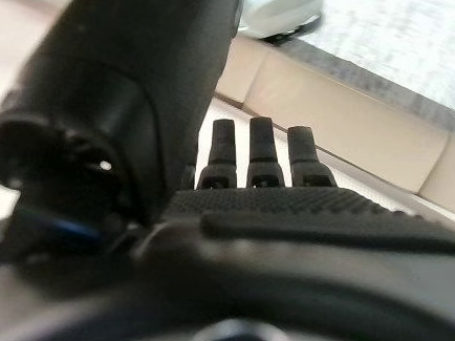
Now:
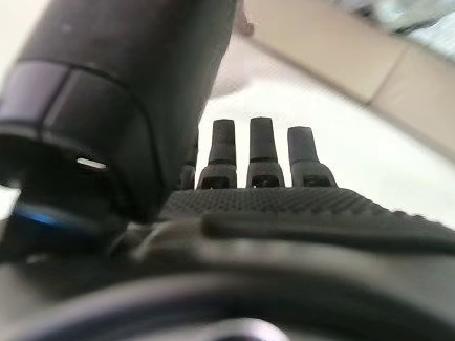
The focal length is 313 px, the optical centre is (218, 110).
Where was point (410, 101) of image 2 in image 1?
[279, 101]
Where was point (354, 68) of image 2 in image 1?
[231, 75]
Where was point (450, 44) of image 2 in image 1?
[330, 45]
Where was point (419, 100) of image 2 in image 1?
[287, 99]
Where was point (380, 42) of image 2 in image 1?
[249, 50]
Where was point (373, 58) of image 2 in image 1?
[245, 65]
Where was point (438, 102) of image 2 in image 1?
[302, 100]
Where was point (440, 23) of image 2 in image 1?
[320, 27]
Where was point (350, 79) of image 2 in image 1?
[228, 85]
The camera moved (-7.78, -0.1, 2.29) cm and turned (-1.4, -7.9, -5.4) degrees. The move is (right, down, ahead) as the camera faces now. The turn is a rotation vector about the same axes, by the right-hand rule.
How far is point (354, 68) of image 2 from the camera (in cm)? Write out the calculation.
In image 1: (231, 75)
Lens distortion: small
Without the rotation = (231, 75) rotated by (1.4, 7.9, 5.4) degrees = (278, 70)
Shift in x = 278 - 354 = -76 px
Pixels from centre = 278 - 218 = 60 px
Depth = (focal length × move right - pixels from centre × move ahead) / shift = (313 × (-7.78) - 60 × 2.29) / (-76) = (-2435.14 - 137.4) / (-76) = -2572.54 / (-76) = 33.8 cm
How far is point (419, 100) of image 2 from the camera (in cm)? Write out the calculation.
In image 1: (287, 99)
Lens distortion: small
Without the rotation = (287, 99) rotated by (1.4, 7.9, 5.4) degrees = (335, 100)
Shift in x = 335 - 419 = -84 px
Pixels from centre = 335 - 218 = 117 px
Depth = (focal length × move right - pixels from centre × move ahead) / shift = (313 × (-7.78) - 117 × 2.29) / (-84) = (-2435.14 - 267.93) / (-84) = -2703.07 / (-84) = 32.2 cm
